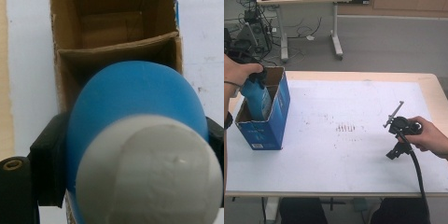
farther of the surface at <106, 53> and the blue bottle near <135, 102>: surface at <106, 53>
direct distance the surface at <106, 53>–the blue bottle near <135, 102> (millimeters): 103
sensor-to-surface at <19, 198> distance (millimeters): 55
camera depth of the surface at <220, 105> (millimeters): 320
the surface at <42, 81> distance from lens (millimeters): 320
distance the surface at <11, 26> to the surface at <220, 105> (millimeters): 355
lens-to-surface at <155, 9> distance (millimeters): 234
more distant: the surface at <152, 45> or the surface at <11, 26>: surface at <11, 26>
